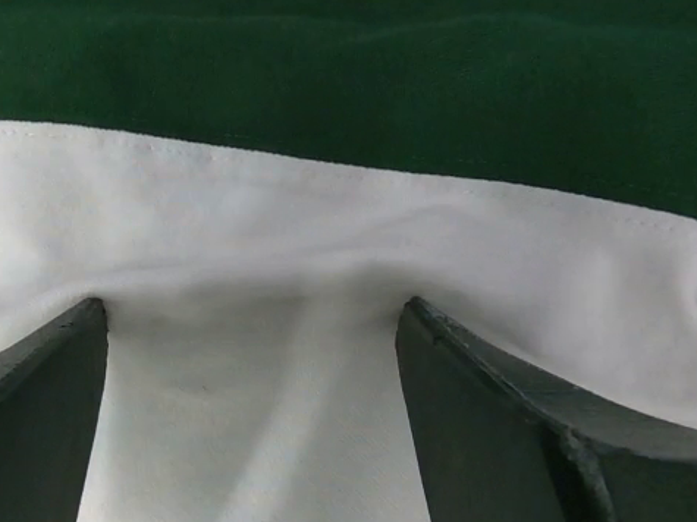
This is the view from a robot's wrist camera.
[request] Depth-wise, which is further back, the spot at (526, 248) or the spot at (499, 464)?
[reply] That would be the spot at (526, 248).
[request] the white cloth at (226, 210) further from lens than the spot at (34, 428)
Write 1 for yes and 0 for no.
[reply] 1
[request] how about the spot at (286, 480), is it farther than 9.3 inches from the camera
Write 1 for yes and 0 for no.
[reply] 0
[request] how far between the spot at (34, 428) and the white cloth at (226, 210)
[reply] 2.8 inches
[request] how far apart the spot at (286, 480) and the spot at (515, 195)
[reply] Around 3.5 inches.
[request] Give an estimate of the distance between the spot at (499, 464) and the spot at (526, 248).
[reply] approx 3.0 inches
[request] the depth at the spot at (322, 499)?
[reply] I'd estimate 6.2 inches.
